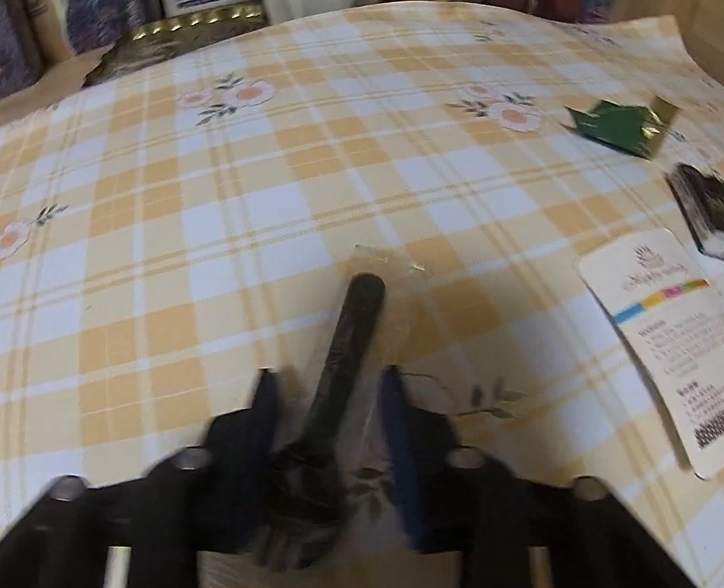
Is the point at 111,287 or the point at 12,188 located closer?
the point at 111,287

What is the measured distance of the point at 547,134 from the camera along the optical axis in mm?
232

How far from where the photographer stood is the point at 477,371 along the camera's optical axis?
0.137m

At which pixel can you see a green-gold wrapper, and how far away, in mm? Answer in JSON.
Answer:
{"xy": [615, 124], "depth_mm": 206}

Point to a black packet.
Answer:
(711,210)

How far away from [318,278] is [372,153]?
8.6cm

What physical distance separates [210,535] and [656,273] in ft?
0.602

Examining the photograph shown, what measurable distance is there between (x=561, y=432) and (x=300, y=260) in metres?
0.115

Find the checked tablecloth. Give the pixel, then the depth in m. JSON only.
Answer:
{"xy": [123, 227], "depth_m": 0.173}

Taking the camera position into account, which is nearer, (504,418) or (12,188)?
(504,418)

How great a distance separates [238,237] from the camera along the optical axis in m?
0.170

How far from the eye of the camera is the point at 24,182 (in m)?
0.197

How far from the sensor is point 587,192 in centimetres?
20.0

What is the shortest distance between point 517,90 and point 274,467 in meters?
0.286

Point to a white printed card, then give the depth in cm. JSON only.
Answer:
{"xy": [680, 344], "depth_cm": 12.9}

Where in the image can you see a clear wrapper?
(350,337)

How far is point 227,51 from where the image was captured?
300mm

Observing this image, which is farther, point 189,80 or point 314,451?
point 189,80

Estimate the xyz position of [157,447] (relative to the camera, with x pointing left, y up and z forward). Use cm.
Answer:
(6.3, -4.9, 11.6)

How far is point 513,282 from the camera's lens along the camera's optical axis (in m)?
0.161

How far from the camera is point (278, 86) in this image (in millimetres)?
255

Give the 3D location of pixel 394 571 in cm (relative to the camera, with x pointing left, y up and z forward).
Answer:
(-1.1, -7.7, 9.9)
